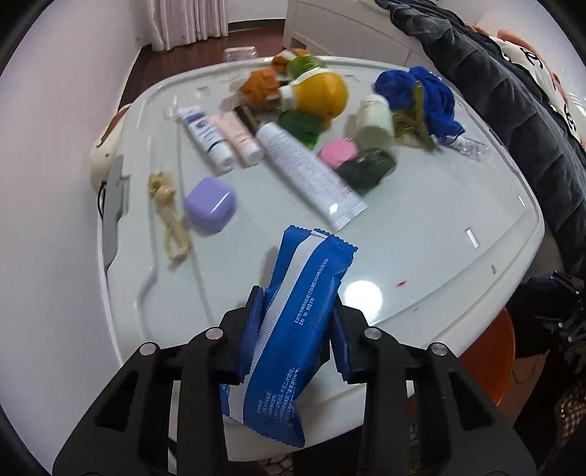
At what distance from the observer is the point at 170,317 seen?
0.130 meters

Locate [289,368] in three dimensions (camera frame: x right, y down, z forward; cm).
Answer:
(-0.2, 5.4, 8.3)

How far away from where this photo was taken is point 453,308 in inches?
6.10

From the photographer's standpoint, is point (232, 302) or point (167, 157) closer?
point (232, 302)

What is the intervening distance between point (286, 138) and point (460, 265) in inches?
7.92

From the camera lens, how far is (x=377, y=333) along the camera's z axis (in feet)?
0.243

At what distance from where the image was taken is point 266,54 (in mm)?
1019

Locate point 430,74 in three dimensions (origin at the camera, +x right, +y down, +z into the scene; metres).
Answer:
(0.209, -0.251, 0.230)

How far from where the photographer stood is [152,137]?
19.0 centimetres

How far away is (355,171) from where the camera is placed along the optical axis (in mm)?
174

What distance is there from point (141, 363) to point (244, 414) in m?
0.052

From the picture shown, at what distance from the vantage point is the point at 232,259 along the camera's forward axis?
6.00 inches

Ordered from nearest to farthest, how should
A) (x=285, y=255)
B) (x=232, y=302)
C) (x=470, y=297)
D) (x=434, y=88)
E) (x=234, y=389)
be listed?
(x=234, y=389), (x=285, y=255), (x=232, y=302), (x=470, y=297), (x=434, y=88)

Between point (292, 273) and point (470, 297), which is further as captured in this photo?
point (470, 297)

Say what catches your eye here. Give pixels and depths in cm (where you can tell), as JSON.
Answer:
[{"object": "blue cloth", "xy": [438, 105], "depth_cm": 21.9}, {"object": "purple cube", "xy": [210, 204], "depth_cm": 14.3}, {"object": "long white tube", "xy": [307, 171], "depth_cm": 17.8}, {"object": "white table", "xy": [421, 238], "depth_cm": 18.0}, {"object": "dark jacket", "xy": [513, 109]}, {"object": "yellow toy", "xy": [322, 91], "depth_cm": 18.0}]

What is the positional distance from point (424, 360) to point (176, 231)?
0.555ft

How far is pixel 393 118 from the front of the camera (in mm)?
219

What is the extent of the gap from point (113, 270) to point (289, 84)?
232 mm
